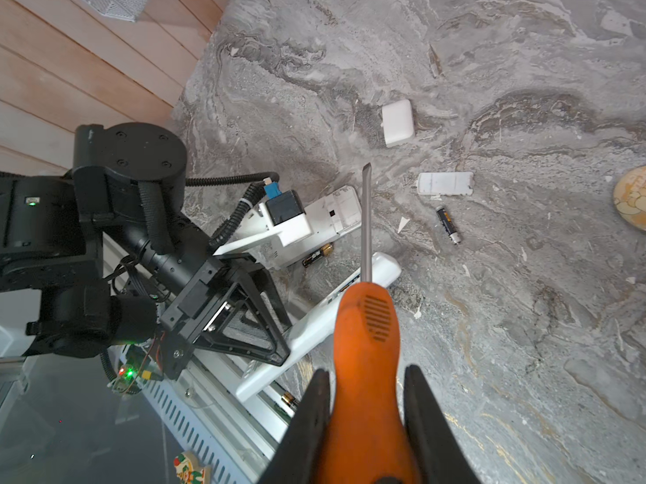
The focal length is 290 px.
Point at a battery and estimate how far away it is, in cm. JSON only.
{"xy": [444, 216], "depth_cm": 31.2}
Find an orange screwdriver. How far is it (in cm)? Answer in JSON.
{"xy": [365, 450], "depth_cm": 6.2}
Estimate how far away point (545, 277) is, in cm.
27.0
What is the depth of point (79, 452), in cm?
44.7
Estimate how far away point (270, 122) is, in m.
0.47
